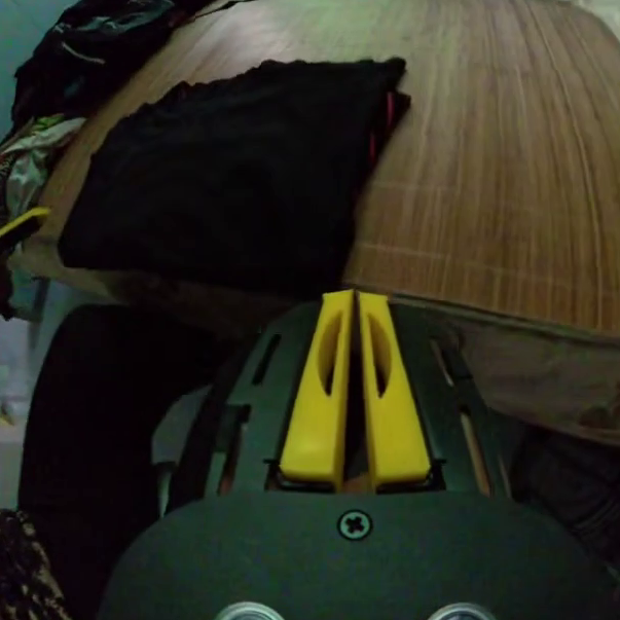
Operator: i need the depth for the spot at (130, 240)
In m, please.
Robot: 0.309 metres.
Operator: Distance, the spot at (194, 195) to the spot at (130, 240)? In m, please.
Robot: 0.105 metres.
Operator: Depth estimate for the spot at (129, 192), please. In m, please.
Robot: 0.335 metres.
